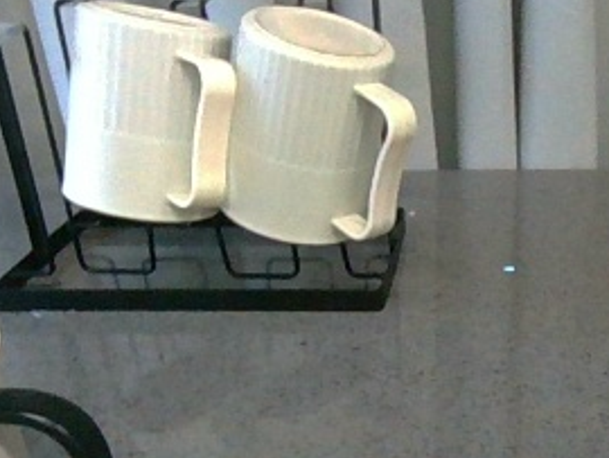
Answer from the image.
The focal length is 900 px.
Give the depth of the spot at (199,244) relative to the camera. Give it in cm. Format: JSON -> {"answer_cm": 61.5}
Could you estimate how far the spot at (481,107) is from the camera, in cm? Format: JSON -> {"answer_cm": 72.0}
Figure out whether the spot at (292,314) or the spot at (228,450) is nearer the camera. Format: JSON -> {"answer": "spot at (228,450)"}
